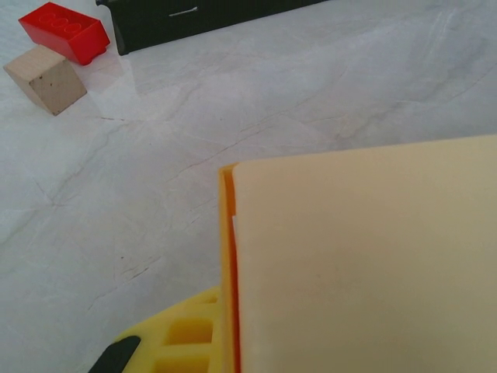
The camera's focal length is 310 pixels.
Which edge should a side-to-side scan start from, right or left, if the pale card at 365,264 is meant to come ahead of the red block at 65,31?
[A] left [B] right
B
Once the image is turned upside down by a half-turn rotation, is the pale card at 365,264 on the right or left of the red block at 65,31?
[A] right [B] left
B
Suppose a depth sensor's output is colored so far things are bright and near things are dark. Which of the pale card at 365,264 or the red block at 65,31 shows up brighter?
[A] the red block [B] the pale card
A
Does the pale card at 365,264 fail to be farther from the camera than the red block at 65,31?
[A] no [B] yes
B
